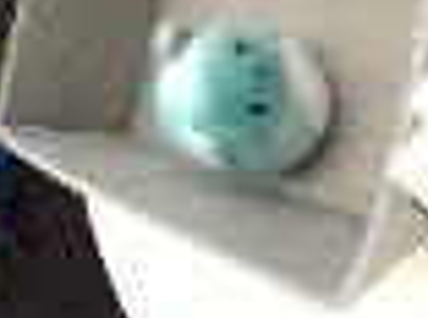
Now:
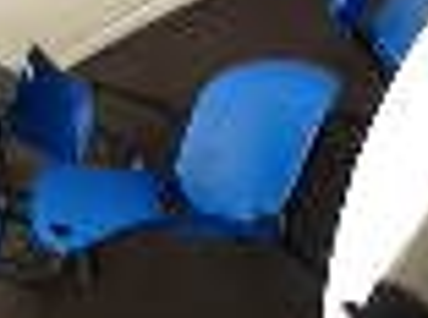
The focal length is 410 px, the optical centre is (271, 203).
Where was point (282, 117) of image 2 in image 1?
hidden
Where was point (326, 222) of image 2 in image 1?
hidden
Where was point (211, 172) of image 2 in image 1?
hidden
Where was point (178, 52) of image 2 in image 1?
hidden
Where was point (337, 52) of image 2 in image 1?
out of view
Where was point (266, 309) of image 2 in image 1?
hidden
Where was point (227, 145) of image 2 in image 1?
hidden
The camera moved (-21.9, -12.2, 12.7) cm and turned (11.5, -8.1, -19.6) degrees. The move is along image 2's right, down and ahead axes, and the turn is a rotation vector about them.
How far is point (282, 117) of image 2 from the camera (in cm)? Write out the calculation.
Match in image 1: hidden, so can't triangulate
Depth by eye ≈ 97.8 cm
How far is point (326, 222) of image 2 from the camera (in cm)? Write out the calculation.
Match in image 1: hidden, so can't triangulate
Depth by eye ≈ 146.6 cm
